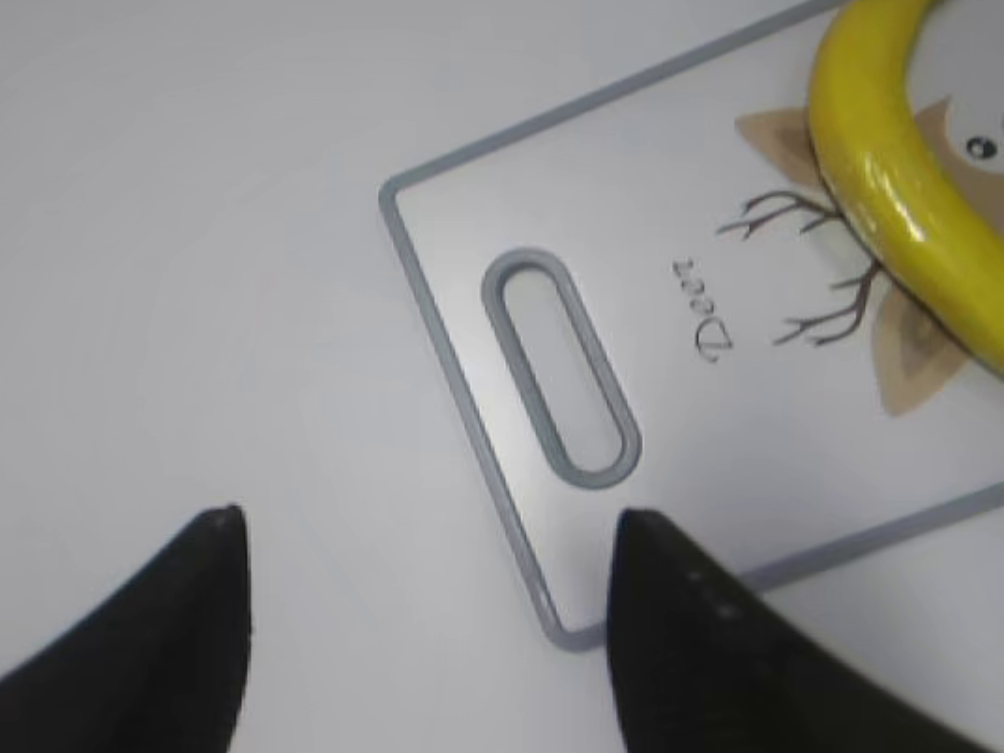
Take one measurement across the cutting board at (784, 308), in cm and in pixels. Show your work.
Physical span ≈ 22.2 cm
Edge pixels: (687, 55), (877, 550)
Apparent span = √((877 - 687)² + (550 - 55)²) = 530 px
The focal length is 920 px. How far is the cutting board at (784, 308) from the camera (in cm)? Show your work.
Distance from the camera = focal length × physical span / apparent span = 920 × 22.2 / 530 = 38.5 cm
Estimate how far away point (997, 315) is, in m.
0.342
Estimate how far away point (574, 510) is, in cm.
38.4
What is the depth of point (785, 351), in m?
0.383
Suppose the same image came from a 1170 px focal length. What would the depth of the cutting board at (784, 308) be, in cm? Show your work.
Distance from the camera = focal length × physical span / apparent span = 1170 × 22.2 / 530 = 49.0 cm
